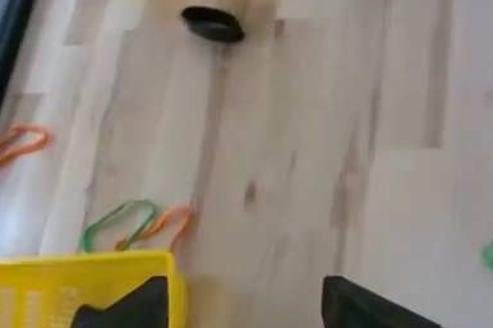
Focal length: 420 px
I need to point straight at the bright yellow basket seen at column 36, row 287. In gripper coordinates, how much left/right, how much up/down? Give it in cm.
15.0 centimeters to the left, 10.8 centimeters down
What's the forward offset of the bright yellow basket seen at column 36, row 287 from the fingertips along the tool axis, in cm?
19.6 centimeters
